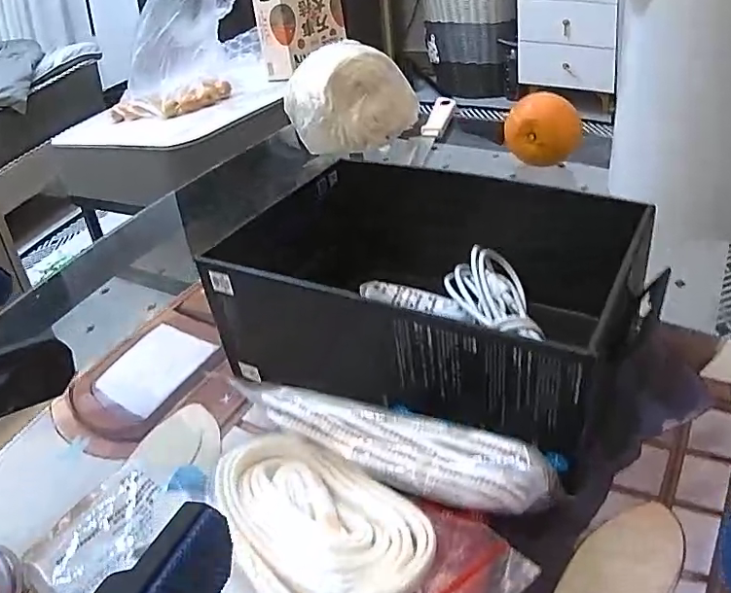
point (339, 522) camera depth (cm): 18.2
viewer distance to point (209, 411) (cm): 28.7
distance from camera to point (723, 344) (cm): 27.1
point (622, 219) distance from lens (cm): 26.1
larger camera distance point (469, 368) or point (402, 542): point (469, 368)
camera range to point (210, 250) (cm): 26.7
